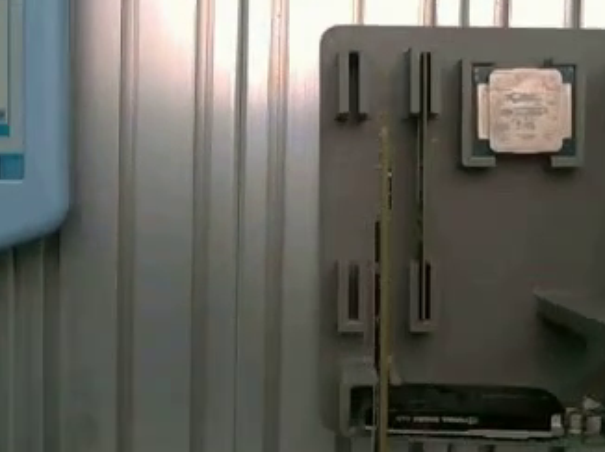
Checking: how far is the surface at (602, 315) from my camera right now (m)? approximately 0.319 m
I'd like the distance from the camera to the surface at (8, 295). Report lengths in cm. approximately 39.9 cm
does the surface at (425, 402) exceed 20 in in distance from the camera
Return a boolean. false
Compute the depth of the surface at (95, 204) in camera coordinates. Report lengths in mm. approximately 396 mm
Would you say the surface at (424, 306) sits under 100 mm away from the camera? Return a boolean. false
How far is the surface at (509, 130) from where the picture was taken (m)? approximately 0.372 m
